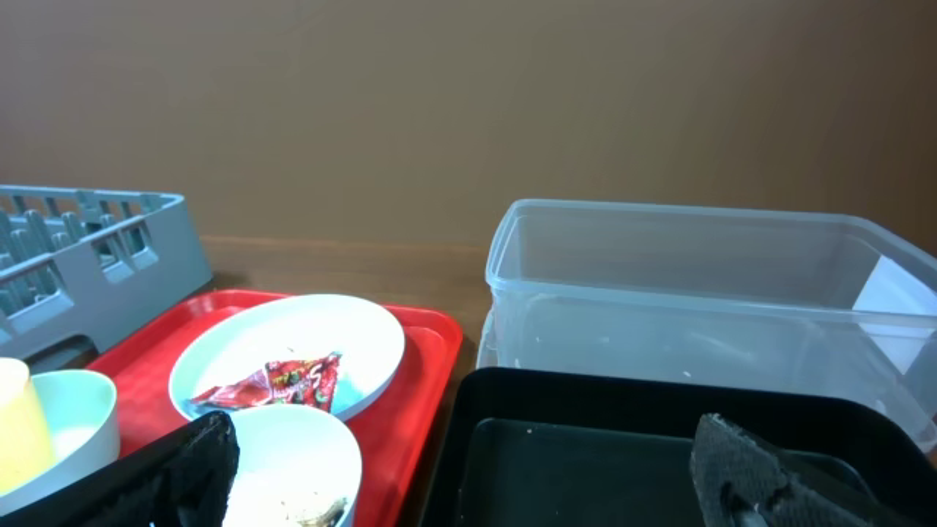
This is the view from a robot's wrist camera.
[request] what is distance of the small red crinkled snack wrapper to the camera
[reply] Approx. 33.1 cm.
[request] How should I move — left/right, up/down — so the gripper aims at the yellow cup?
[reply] 24.2 cm left and 13.4 cm down.
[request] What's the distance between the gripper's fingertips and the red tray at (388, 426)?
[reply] Approx. 26.8 cm.
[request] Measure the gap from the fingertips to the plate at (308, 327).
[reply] Approx. 39.4 cm.
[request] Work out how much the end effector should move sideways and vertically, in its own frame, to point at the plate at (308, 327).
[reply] 15.3 cm left and 17.6 cm down.
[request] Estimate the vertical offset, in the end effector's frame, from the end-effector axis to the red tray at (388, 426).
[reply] 18.0 cm down.
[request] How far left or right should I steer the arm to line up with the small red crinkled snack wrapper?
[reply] 12.3 cm left.
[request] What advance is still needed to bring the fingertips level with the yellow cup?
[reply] Approx. 11.8 cm.
